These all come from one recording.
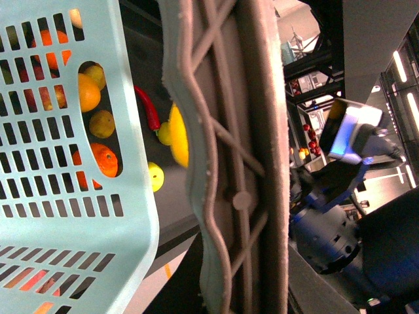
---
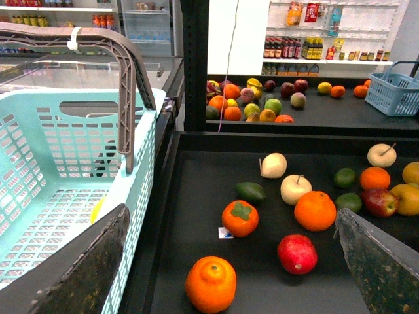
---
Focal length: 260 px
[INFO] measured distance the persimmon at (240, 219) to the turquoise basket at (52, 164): 41.0cm
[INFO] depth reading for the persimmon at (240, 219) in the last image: 59.5cm
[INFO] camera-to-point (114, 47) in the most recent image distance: 24.3cm
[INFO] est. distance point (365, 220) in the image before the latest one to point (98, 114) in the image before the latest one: 53.6cm
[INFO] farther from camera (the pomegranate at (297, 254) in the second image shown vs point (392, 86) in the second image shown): point (392, 86) in the second image shown
